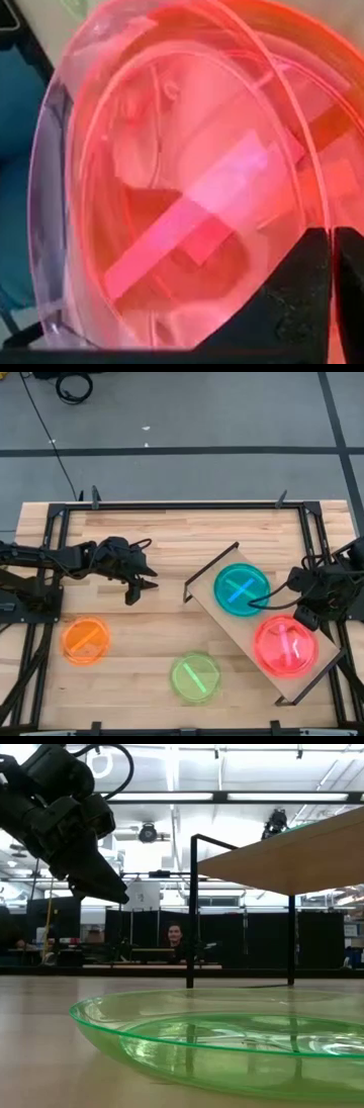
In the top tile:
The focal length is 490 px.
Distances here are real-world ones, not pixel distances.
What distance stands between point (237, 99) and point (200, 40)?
2.2 centimetres

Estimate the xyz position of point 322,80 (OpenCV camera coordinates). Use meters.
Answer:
(0.045, -0.032, 0.150)

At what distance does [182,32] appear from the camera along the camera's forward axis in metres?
0.153

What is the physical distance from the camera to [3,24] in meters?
0.451

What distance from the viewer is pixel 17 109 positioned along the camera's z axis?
0.601 m

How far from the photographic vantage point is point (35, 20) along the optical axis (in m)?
0.461

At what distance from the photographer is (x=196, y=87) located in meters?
0.152

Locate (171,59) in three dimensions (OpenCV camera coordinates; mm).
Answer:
(-3, -38, 157)

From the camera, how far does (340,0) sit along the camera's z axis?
150 millimetres

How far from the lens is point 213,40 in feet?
0.481

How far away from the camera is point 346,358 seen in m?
0.086

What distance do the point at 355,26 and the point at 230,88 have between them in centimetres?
4.7

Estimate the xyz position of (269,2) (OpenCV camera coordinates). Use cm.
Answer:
(2.8, -5.8, 15.5)

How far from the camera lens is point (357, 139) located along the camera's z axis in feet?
0.485
